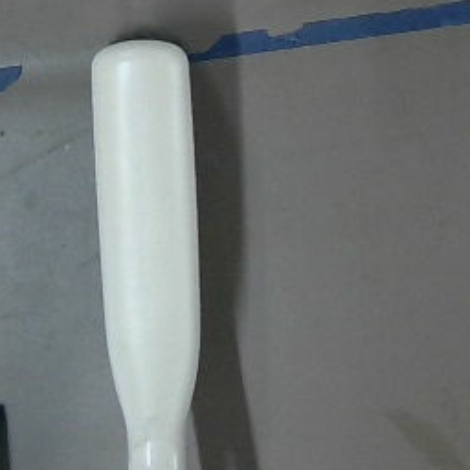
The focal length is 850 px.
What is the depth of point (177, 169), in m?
0.331
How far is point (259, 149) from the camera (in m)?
0.383
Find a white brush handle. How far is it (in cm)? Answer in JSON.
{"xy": [144, 138], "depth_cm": 33.1}
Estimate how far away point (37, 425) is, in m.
0.398
